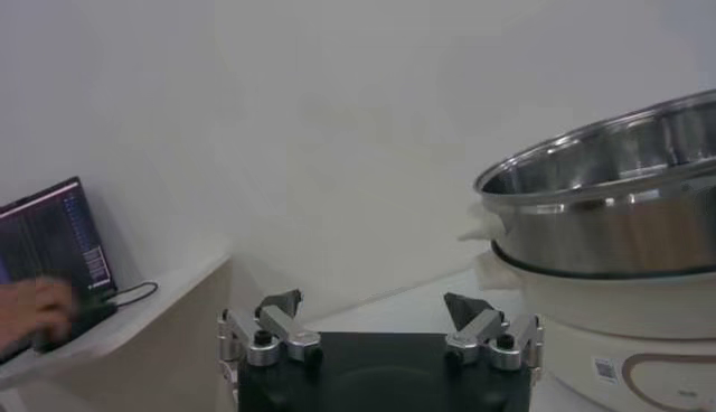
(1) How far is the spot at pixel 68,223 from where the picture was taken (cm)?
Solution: 74.7 centimetres
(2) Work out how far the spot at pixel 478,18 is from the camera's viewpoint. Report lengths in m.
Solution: 0.653 metres
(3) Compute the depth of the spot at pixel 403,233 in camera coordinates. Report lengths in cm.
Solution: 72.9 centimetres
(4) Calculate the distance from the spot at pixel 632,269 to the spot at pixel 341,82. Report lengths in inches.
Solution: 22.2 inches
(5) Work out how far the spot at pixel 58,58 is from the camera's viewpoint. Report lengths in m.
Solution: 0.735 metres
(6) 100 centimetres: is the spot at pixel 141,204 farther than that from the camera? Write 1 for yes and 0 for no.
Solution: 0
